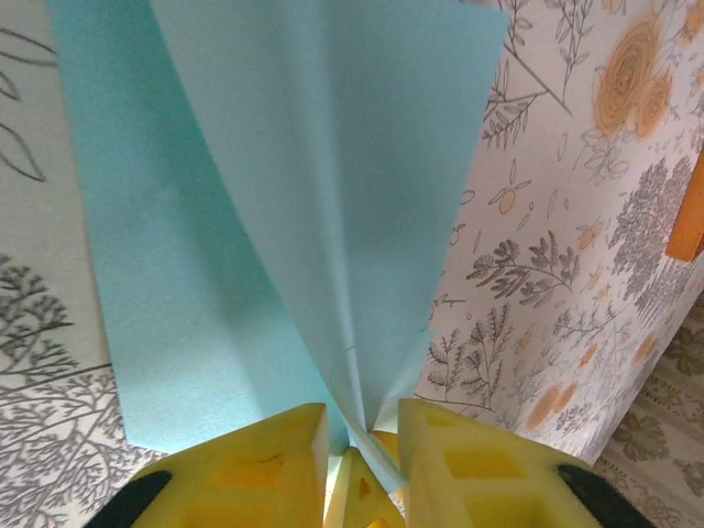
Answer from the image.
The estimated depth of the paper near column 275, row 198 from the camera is 9.6cm.
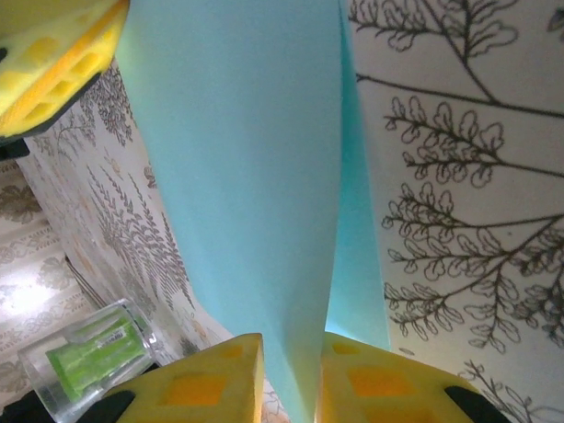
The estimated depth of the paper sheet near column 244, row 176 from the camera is 9.8cm.
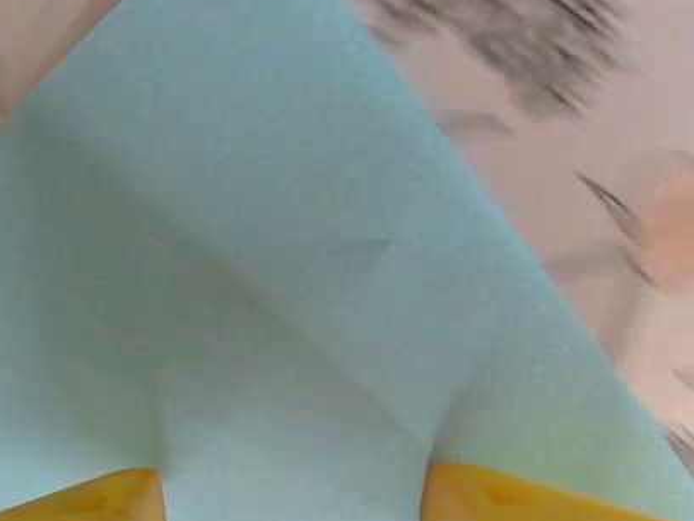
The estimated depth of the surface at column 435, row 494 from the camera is 9.3cm.
